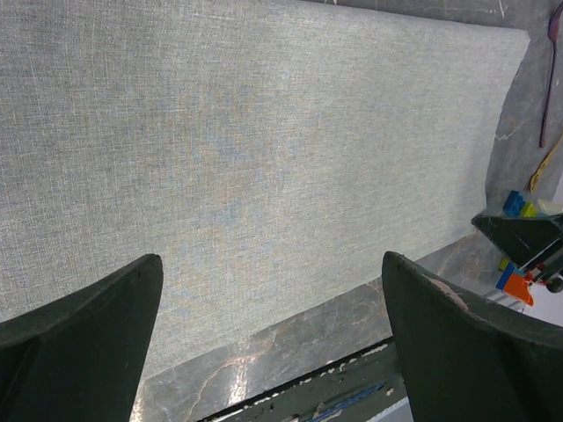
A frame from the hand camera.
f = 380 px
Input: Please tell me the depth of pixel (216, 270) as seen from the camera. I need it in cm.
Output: 27.2
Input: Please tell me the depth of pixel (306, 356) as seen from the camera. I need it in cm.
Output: 37.2
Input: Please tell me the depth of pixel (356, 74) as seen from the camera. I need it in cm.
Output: 29.4
